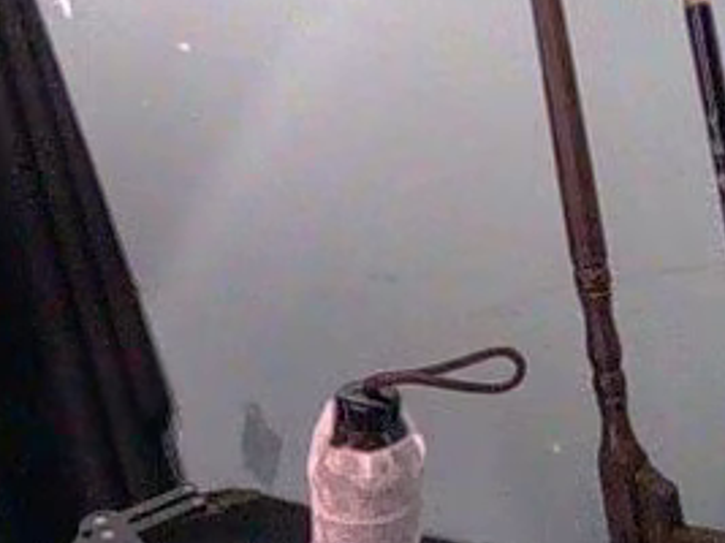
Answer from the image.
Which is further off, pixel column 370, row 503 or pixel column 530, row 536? pixel column 530, row 536
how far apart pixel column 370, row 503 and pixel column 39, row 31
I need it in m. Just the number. 0.950
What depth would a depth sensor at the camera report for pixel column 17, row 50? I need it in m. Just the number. 0.974
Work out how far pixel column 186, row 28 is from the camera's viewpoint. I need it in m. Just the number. 0.812
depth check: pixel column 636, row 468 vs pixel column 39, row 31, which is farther pixel column 39, row 31
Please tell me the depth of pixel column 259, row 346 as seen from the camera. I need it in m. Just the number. 0.858
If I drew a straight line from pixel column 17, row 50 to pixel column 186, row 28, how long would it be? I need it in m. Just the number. 0.245
